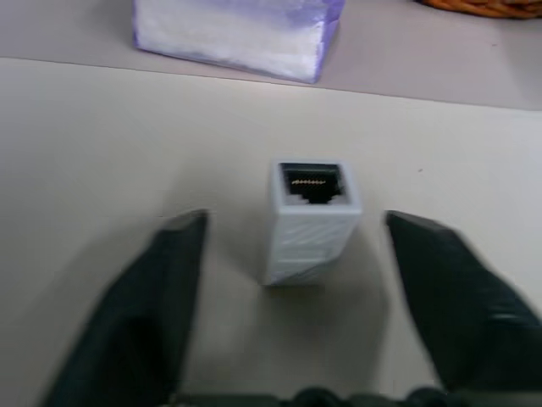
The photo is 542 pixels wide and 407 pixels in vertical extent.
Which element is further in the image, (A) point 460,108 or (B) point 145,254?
(A) point 460,108

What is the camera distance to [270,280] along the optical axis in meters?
0.10

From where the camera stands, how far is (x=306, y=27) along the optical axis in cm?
16.3

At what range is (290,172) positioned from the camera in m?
0.09

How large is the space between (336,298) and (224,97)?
108 mm

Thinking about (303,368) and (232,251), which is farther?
(232,251)

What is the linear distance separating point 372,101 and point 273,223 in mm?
116

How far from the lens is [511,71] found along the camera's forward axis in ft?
0.68

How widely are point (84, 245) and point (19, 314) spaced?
0.081 ft

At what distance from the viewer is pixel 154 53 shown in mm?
183

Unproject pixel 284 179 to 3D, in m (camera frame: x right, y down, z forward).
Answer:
(0.003, -0.007, 0.089)

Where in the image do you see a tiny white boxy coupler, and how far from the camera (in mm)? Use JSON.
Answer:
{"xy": [311, 221], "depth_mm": 84}

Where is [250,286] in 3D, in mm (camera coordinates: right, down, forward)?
(-6, 24, 99)

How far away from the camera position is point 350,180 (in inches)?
3.36

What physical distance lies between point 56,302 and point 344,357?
7.8 cm

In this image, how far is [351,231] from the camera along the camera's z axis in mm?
85

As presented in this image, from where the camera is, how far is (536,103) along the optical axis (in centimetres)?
18.7

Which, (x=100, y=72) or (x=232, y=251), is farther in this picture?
(x=100, y=72)
